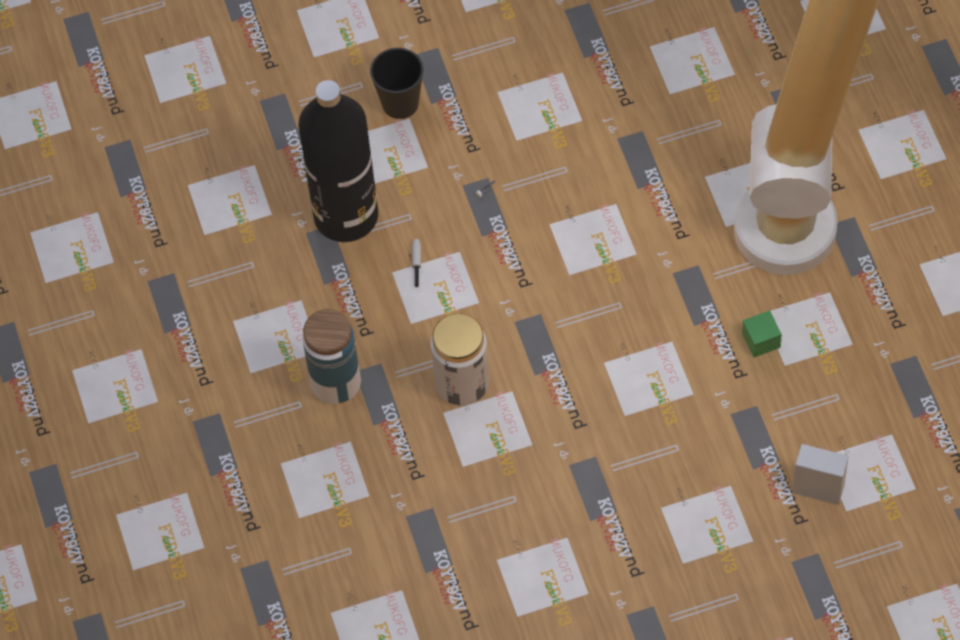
Q: How far back from the lens is the bottle seen at (338, 165)? Reply in plain English.
A: That's 4.21 m.
Q: Quick check: how far is the surface at (7, 125) from the surface at (828, 451)? Reply in plain English.
A: Around 1.22 m, point to point.
Q: Estimate depth: the jar seen at (331, 356). Reply in plain English.
A: Looks like 4.16 m.
